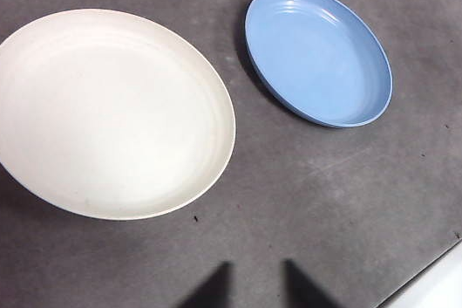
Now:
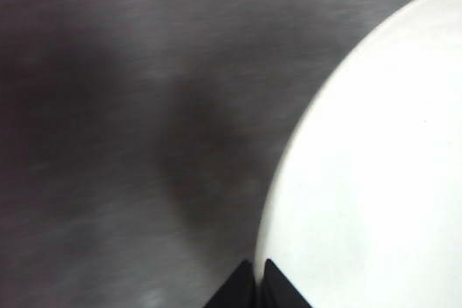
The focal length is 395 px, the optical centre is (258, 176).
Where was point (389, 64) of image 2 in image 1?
out of view
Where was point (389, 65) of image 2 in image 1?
out of view
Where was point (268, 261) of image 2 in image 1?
on the gripper
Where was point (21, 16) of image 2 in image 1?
out of view
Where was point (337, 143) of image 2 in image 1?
out of view
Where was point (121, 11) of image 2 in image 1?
out of view
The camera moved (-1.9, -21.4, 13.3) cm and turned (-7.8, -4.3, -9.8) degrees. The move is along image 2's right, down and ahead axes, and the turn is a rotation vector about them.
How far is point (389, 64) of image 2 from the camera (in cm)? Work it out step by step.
In image 1: out of view, so can't triangulate
Depth ≈ 13.7 cm
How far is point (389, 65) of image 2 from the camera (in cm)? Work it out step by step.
In image 1: out of view, so can't triangulate
Depth ≈ 13.8 cm
